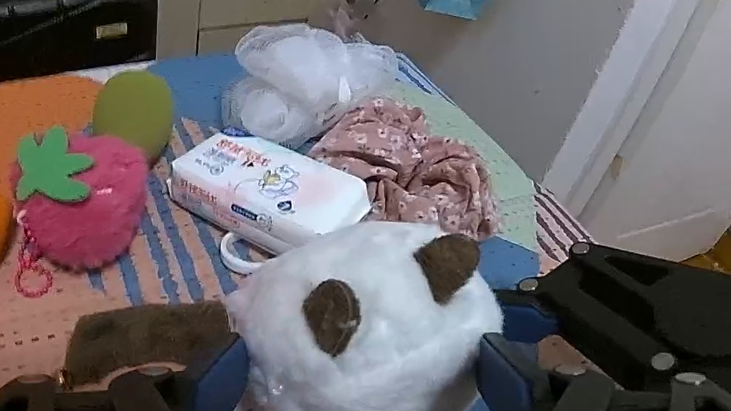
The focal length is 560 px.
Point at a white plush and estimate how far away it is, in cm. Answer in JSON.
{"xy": [401, 380], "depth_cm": 13.0}
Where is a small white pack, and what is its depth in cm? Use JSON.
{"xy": [257, 189], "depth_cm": 22.0}
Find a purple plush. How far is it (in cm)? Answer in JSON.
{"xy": [88, 233], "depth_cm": 18.4}
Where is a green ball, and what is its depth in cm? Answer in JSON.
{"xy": [133, 105], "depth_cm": 23.6}
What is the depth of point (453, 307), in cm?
13.9
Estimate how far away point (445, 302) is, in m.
0.14
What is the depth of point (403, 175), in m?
0.24
